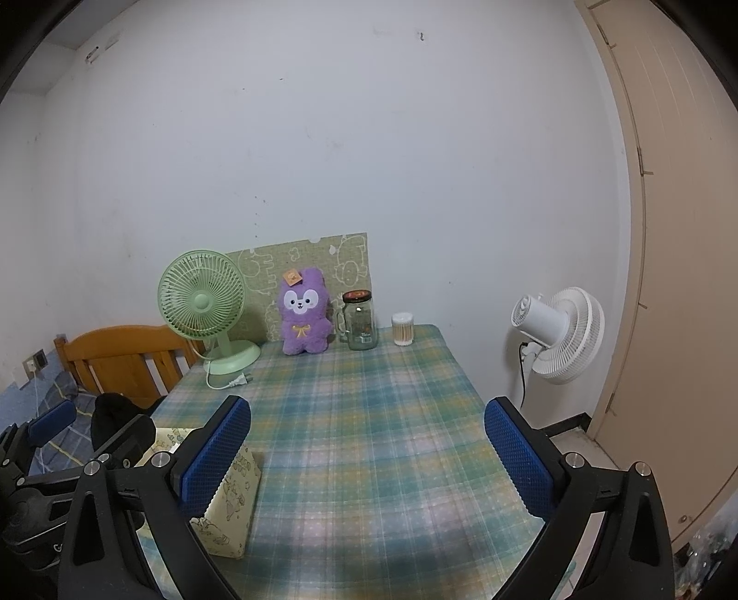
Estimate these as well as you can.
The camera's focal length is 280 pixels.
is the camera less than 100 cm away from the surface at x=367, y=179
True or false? true
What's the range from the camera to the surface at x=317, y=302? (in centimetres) 71.4
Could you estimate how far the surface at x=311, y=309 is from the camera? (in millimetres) 704
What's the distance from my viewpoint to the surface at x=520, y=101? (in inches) 23.2
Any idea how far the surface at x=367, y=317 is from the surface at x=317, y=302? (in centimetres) 13.3
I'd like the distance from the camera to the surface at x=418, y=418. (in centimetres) 45.6
